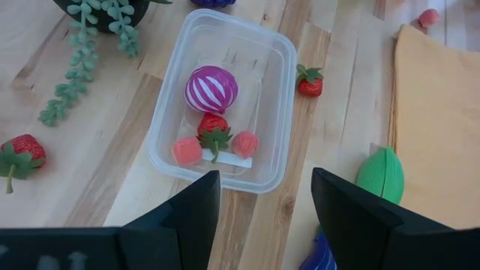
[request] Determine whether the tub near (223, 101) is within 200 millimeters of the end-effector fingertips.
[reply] yes
